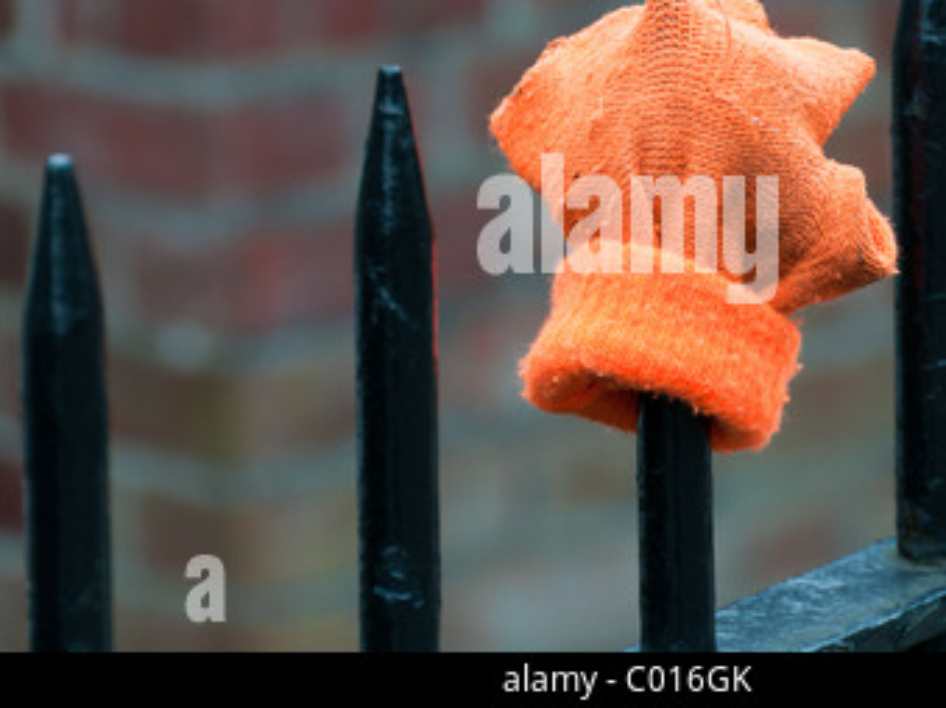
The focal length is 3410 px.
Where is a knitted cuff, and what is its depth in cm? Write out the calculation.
Position in the image: (662, 349)
Endpoints: (542, 327), (793, 372)
Span in pixels = √((793 - 542)² + (372 - 327)²) = 255 px
Actual span ≈ 6.7 cm
Depth = focal length · actual span / span in pixels = 3410 · 6.7 / 255 = 89.6 cm
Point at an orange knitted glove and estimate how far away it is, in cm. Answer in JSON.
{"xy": [693, 137], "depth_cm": 90.1}
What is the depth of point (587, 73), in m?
0.920
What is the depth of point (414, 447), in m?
0.915
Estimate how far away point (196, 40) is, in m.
1.465
